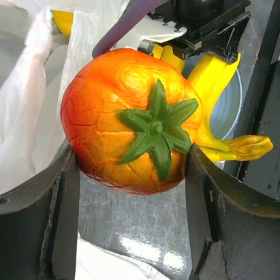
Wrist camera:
### need width of the fruit @ <133, 120>
In metres, please. Digits only.
0.067

### distance camera the fruit @ <133, 120>
In metres, please. Digits only.
0.116

